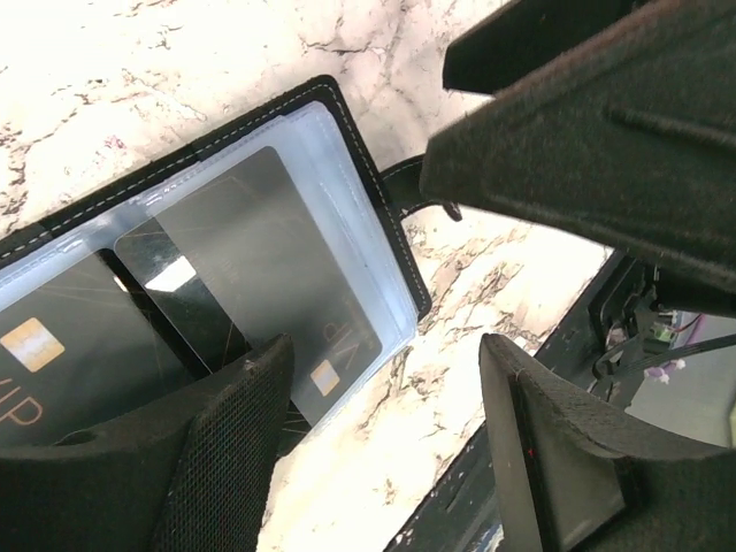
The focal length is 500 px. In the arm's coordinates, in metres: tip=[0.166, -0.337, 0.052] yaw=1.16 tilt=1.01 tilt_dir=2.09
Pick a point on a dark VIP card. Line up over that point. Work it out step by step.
Dark VIP card: pixel (238, 238)
Spot straight below the gripper: (322, 326)
Gap right in the picture ≈ -0.028 m
Gap up in the picture ≈ 0.031 m
Picture right, in the arm's axes = (cos(yaw), sin(yaw)) = (cos(1.16), sin(1.16)) = (0.399, 0.917)
Picture up, in the arm's axes = (-sin(yaw), cos(yaw)) = (-0.917, 0.399)
Move = gap right × picture right + gap up × picture up = -0.028 × (0.399, 0.917) + 0.031 × (-0.917, 0.399) = (-0.040, -0.013) m
New position = tip + move = (0.166, -0.337) + (-0.040, -0.013) = (0.126, -0.350) m
Distance to move = √((-0.040)² + (-0.013)²) = 0.042 m
Already lined up (within 0.02 m)? 0.042 ≥ 0.02, so no
